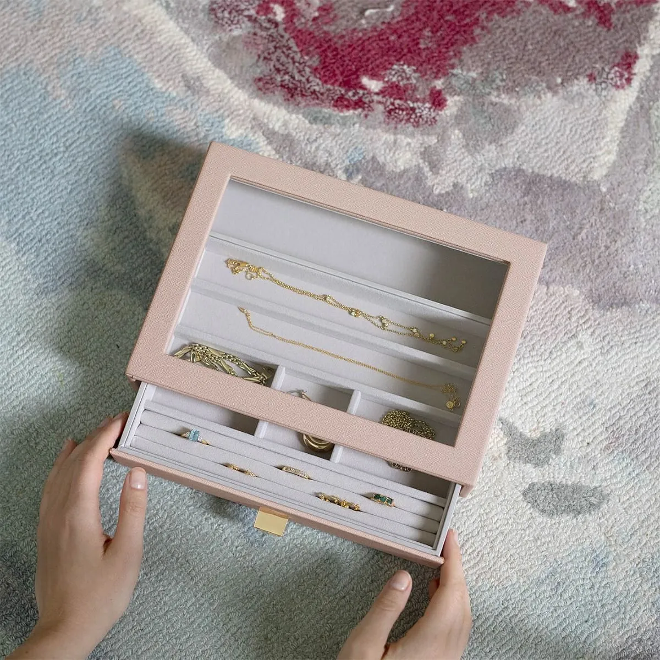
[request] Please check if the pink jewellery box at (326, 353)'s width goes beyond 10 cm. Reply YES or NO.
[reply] YES
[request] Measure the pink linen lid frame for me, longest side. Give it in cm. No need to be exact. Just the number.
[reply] 24
